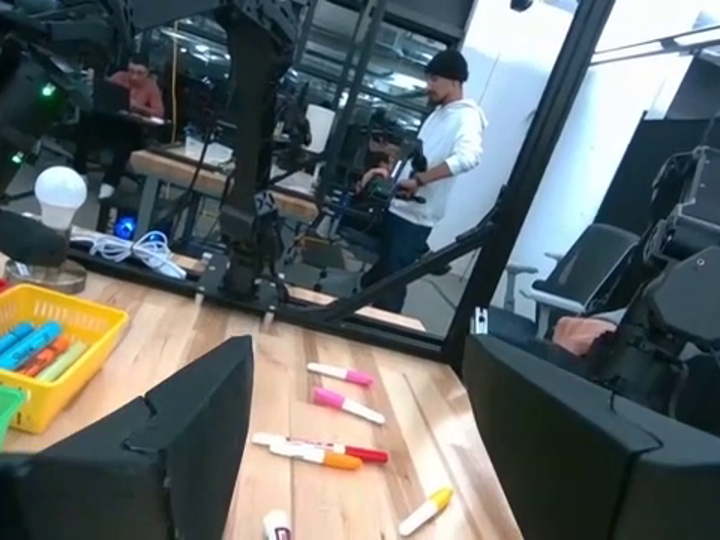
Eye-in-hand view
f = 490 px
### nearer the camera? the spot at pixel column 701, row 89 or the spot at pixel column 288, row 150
spot at pixel column 288, row 150

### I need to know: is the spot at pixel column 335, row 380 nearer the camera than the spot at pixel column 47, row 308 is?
No

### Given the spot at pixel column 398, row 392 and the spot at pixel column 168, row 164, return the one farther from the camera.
spot at pixel column 168, row 164

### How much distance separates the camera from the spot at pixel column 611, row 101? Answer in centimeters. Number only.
374

